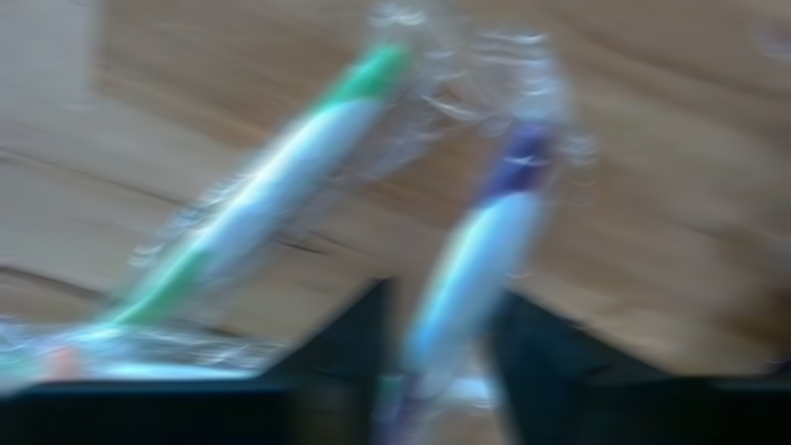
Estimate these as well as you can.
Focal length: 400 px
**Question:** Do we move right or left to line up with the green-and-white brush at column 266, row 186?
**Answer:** For the green-and-white brush at column 266, row 186, it's left.

